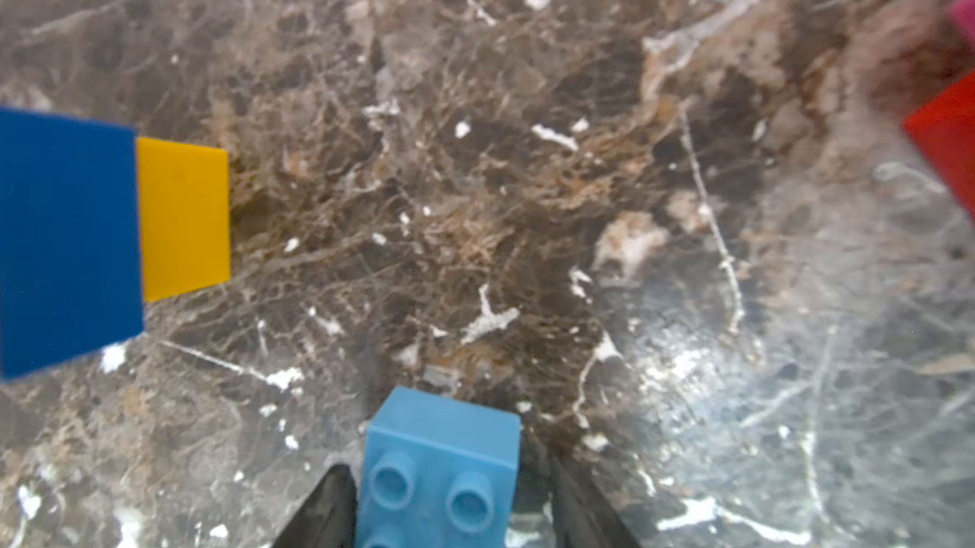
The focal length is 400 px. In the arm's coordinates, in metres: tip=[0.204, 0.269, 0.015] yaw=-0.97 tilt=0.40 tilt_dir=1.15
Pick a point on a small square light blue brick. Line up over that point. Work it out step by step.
Small square light blue brick: at (442, 493)
Going straight down, the gripper lands at: (456, 483)
Error right in the image ≈ 0.000 m
Error up in the image ≈ 0.007 m, ignoring height (the point only appears below the landing spot because of the viewpoint)
Image right, in the arm's axes = (cos(yaw), sin(yaw)) = (cos(-0.97), sin(-0.97)) = (0.565, -0.825)
Image up, in the arm's axes = (-sin(yaw), cos(yaw)) = (0.825, 0.565)
Move = error right × image right + error up × image up = 0.000 × (0.565, -0.825) + 0.007 × (0.825, 0.565) = (0.006, 0.004) m
New position = tip + move = (0.204, 0.269) + (0.006, 0.004) = (0.210, 0.273) m
Distance to move = √(0.006² + 0.004²) = 0.007 m
Already lined up (within 0.02 m)? 0.007 < 0.02, so yes
